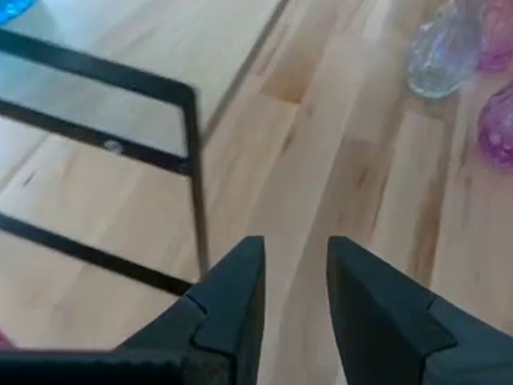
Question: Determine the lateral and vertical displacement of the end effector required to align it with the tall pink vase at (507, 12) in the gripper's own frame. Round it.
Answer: 0.21 m right / 0.05 m up.

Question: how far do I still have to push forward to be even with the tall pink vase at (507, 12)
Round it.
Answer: 0.34 m.

